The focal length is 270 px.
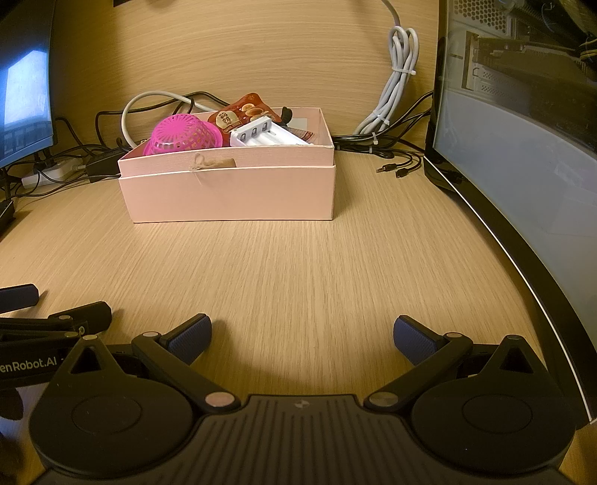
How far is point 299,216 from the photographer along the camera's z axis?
248 millimetres

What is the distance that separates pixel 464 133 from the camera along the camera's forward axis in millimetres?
234

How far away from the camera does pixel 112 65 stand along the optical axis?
307 mm

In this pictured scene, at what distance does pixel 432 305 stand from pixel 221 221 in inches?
7.59

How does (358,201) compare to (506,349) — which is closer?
(506,349)

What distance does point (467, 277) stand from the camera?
0.195 m

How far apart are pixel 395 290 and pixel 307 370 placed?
0.086m

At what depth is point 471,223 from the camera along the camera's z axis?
255 mm

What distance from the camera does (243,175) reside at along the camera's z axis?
0.223 metres

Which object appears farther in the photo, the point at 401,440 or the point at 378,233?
the point at 378,233

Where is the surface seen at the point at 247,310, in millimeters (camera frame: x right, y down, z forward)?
(-32, 33, 174)

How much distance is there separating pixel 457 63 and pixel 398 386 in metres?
0.365

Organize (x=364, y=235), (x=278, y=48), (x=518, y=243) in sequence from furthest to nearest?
(x=278, y=48) → (x=364, y=235) → (x=518, y=243)

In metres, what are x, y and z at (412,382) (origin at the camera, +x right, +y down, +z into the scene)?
(0.030, 0.033, 0.063)

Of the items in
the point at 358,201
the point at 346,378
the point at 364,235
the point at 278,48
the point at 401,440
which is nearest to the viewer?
the point at 401,440

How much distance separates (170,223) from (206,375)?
0.546 feet

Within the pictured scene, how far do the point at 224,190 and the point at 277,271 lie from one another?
0.089 meters

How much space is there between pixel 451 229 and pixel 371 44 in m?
0.285

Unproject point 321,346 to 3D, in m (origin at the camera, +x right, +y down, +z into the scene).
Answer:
(0.013, 0.050, 0.154)

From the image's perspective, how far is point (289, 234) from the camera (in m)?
0.236

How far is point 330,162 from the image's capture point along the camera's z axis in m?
0.215

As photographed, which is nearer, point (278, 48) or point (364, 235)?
point (364, 235)

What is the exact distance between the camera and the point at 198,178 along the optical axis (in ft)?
0.732
